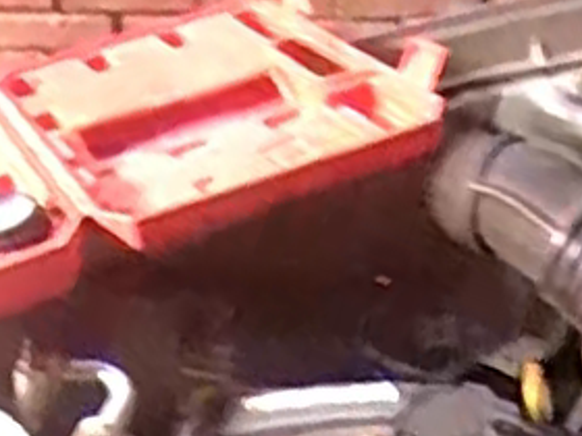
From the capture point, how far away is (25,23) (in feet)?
7.261

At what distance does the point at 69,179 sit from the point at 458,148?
235 mm

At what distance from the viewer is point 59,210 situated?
748 millimetres

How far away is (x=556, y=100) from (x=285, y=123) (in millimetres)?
201

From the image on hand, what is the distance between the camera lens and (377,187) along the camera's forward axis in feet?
3.121

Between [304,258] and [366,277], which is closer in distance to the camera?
[304,258]

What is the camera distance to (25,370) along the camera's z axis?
71.2 centimetres

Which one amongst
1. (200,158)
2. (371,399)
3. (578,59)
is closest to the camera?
(371,399)

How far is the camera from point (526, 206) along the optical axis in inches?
29.78

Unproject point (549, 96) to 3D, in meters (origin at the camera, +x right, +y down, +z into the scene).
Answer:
(0.179, -0.084, 0.938)

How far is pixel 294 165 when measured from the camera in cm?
81.9

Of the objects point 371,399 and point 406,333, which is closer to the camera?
point 371,399

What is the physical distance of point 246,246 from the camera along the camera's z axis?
33.24 inches

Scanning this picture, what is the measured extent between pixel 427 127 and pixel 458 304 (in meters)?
0.185

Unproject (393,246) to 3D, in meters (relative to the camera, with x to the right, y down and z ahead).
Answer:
(0.075, 0.021, 0.973)

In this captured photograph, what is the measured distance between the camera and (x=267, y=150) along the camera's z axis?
2.725 ft

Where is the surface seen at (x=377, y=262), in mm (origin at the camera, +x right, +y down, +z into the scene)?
(64, 34, 996)

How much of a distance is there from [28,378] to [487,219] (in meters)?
0.279

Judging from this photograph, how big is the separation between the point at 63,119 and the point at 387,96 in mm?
218

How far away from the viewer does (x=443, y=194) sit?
2.632 feet

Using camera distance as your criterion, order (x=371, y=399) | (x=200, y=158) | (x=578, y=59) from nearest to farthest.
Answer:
(x=371, y=399) < (x=200, y=158) < (x=578, y=59)

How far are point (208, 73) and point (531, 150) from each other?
0.252m

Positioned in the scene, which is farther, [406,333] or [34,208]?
[406,333]
